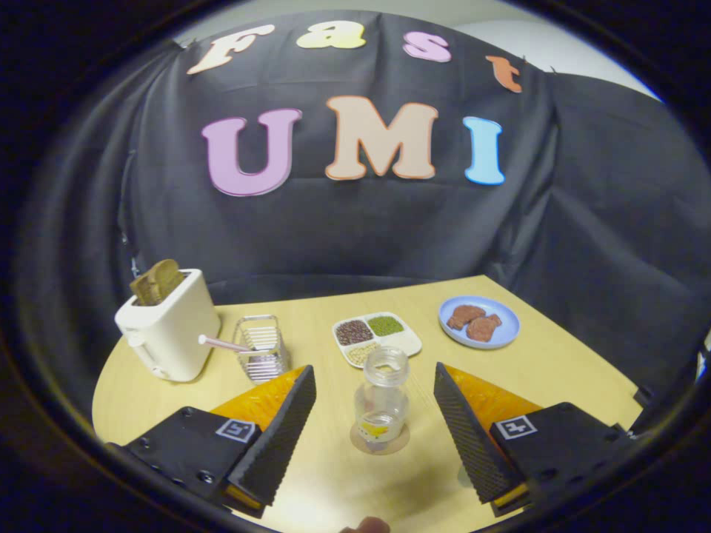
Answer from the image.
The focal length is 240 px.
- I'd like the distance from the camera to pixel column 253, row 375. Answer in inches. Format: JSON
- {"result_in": 12.3}
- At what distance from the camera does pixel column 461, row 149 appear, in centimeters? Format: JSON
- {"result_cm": 68.4}
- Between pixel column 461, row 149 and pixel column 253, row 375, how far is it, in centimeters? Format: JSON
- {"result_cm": 91.0}
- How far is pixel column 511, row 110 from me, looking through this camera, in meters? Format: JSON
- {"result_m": 0.638}
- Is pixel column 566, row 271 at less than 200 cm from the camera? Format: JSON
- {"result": true}
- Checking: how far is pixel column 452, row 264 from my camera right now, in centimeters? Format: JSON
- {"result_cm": 82.6}
